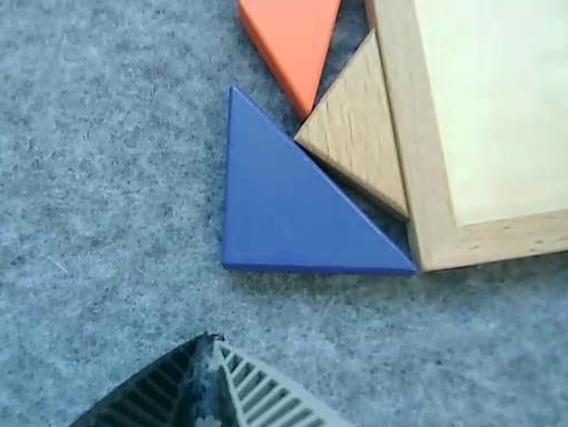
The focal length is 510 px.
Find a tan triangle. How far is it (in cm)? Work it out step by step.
Location: (363, 140)
Edge pixels: (297, 140), (391, 123)
Size in pixels = sqrt((391 - 297)^2 + (140 - 123)^2) = 96 px
Real size: about 2.2 cm
Distance from the camera = focal length * real size / size in pixels = 510 * 2.2 / 96 = 11.7 cm
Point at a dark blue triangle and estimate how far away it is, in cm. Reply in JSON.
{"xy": [285, 207], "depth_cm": 12.0}
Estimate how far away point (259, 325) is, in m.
0.130
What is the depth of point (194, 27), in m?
0.133
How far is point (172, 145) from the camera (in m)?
0.133
